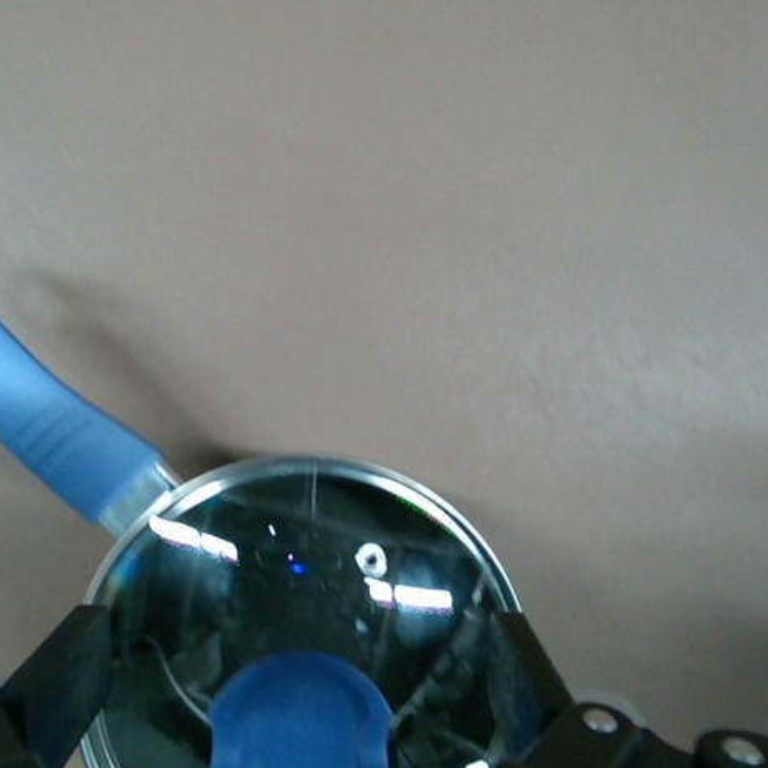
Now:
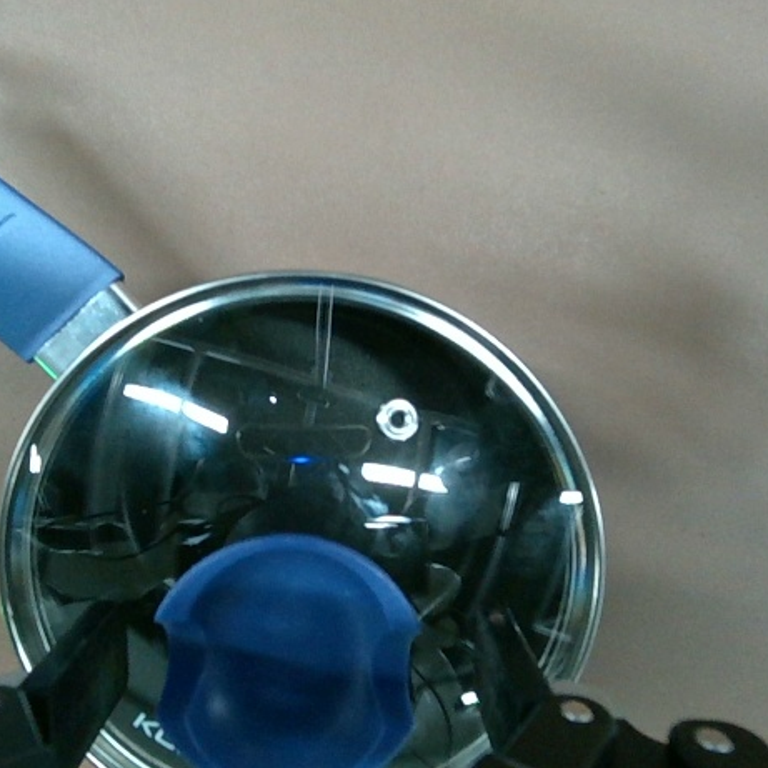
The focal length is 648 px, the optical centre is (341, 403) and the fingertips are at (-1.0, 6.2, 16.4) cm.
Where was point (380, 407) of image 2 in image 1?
[358, 546]
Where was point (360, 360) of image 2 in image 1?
[343, 501]
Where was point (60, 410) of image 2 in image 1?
[122, 561]
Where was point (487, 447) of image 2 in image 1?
[444, 572]
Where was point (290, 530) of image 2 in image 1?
[295, 647]
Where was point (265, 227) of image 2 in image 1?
[265, 397]
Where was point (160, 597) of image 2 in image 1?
[196, 704]
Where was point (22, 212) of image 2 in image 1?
[92, 417]
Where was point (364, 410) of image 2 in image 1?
[346, 540]
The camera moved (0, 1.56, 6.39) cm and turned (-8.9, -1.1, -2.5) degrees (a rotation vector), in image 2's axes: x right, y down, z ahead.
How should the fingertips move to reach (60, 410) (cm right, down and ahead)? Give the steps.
Same point in image 1: (122, 561)
Lens distortion: small
Without the rotation = (122, 561) rotated by (8.9, 1.1, 2.5) degrees = (137, 448)
Shift in x = 137 - 60 = 77 px
Pixels from centre = 137 - 341 = -204 px
Depth = (focal length * move right - pixels from centre * move ahead) / shift = (648 * 0 - (-204) * 6.39) / 77 = (0 - (-1303.56)) / 77 = 1303.56 / 77 = 16.9 cm
Right of the camera = (x - centre x) * depth / focal length = (60 - 341) * 16.9 / 648 = -7.3 cm
Down from the camera = (y - centre y) * depth / focal length = (410 - 403) * 16.9 / 648 = 0.2 cm
Offset = (right, down, depth) - fingertips = (-7.3, 0.2, 16.9) - (-1.0, 6.2, 16.4) = (-6.3, -6.0, 0.5) cm
Between the fingers? no
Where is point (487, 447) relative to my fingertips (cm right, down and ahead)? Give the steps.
Same point in image 1: (444, 572)
Lens distortion: small
Without the rotation = (444, 572) rotated by (8.9, 1.1, 2.5) degrees = (449, 473)
Shift in x = 449 - 487 = -38 px
Pixels from centre = 449 - 341 = 108 px
Depth = (focal length * move right - pixels from centre * move ahead) / shift = (648 * 0 - 108 * 6.39) / (-38) = (0 - 690.12) / (-38) = -690.12 / (-38) = 18.2 cm
Right of the camera = (x - centre x) * depth / focal length = (487 - 341) * 18.2 / 648 = 4.1 cm
Down from the camera = (y - centre y) * depth / focal length = (447 - 403) * 18.2 / 648 = 1.2 cm
Offset = (right, down, depth) - fingertips = (4.1, 1.2, 18.2) - (-1.0, 6.2, 16.4) = (5.1, -5.0, 1.8) cm
Between the fingers? no
